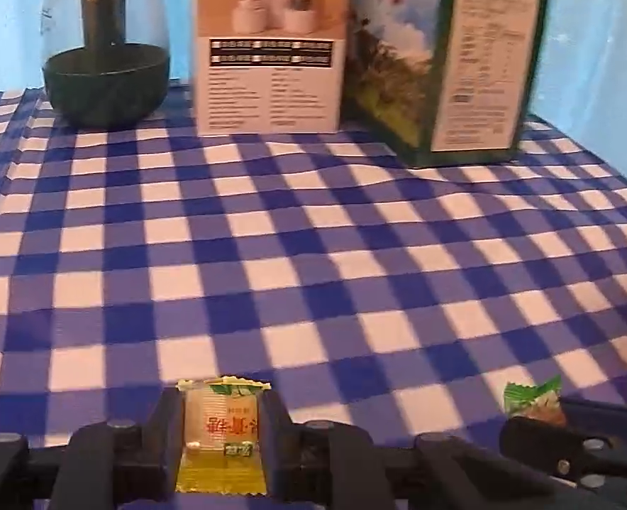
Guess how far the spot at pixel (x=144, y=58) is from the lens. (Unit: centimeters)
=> That's 46.0 centimeters.
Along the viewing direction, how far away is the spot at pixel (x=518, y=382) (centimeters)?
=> Somewhere near 27.5 centimeters.
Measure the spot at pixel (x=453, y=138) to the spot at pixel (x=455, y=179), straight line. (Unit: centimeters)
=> They're about 3.6 centimeters apart.
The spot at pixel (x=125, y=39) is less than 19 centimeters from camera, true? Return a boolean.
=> False
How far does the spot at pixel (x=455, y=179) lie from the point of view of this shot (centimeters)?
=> Its depth is about 45.3 centimeters.
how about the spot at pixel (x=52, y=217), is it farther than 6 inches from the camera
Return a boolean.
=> True
